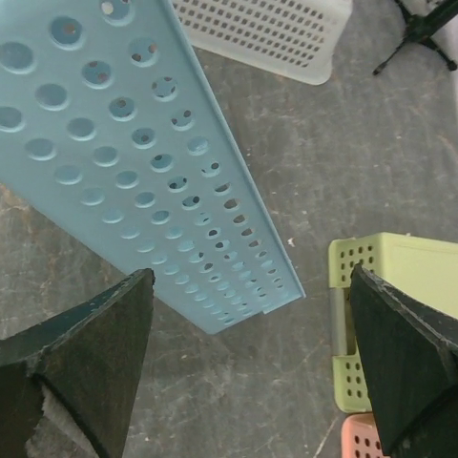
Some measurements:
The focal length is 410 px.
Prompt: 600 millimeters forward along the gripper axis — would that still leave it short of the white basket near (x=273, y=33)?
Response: No.

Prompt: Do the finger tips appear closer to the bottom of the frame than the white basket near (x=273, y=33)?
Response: Yes.

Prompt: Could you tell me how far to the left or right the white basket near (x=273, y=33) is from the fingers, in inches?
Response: The left-right offset of the white basket near (x=273, y=33) with respect to the end effector is 0.9 inches to the right.

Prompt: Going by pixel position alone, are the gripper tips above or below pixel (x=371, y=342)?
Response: In the image, the gripper tips are above pixel (x=371, y=342).

